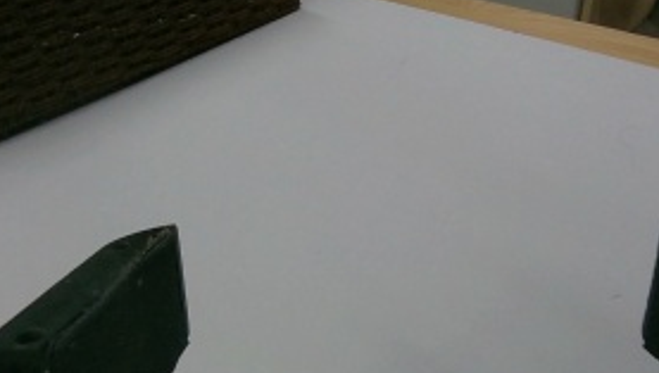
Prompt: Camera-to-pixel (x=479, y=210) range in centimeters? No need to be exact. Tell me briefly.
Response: 28 cm from the camera.

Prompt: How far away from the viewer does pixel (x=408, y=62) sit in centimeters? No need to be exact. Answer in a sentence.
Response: The camera is 43 cm from pixel (x=408, y=62).

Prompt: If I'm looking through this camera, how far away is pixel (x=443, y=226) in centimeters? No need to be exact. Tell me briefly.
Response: 28 cm.

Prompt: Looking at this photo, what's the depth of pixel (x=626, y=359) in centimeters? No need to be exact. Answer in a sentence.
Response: It's 20 cm away.

